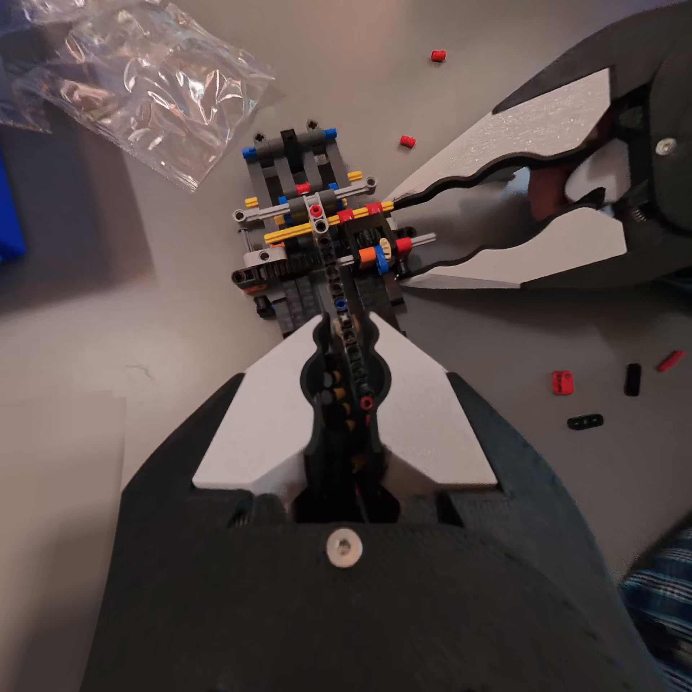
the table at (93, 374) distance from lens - 14.9 centimeters
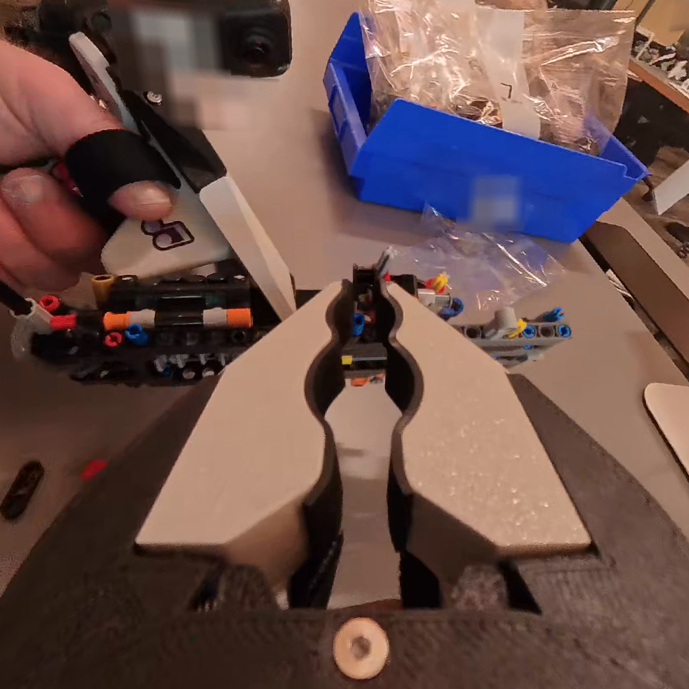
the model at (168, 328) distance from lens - 16.4 centimeters
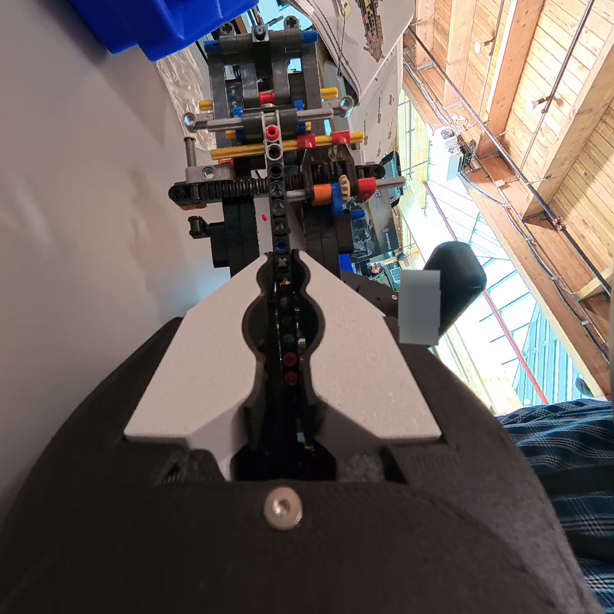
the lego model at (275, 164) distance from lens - 13.4 centimeters
